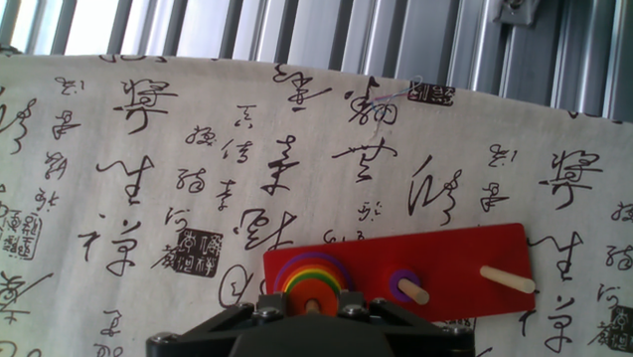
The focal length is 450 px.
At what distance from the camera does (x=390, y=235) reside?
31.6cm

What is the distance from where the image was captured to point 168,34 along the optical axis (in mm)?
327

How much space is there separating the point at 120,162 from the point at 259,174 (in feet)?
0.319

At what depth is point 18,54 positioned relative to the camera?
12.64 inches

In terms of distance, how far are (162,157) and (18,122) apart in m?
0.104

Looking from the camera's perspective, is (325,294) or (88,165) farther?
(88,165)

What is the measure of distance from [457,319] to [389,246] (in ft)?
0.226

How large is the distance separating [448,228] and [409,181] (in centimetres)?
4.2

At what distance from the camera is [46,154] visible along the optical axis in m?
0.316

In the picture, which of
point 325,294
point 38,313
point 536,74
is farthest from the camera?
point 536,74

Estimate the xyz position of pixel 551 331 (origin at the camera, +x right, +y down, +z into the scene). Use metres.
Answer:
(0.161, 0.105, 0.311)

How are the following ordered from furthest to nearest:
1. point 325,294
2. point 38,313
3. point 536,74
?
point 536,74, point 38,313, point 325,294

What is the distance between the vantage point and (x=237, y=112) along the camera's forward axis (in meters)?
0.319

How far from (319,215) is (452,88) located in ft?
0.419

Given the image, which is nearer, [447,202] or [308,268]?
[308,268]

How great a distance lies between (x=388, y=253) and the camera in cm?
30.4

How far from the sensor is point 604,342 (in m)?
0.310

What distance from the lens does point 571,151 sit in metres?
0.318

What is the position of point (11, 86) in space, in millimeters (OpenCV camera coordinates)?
(-215, -65, 318)

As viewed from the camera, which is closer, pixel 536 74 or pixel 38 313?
pixel 38 313

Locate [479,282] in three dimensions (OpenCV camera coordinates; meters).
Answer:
(0.109, 0.070, 0.303)

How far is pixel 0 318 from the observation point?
1.000 feet

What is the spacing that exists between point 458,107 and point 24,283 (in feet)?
1.056
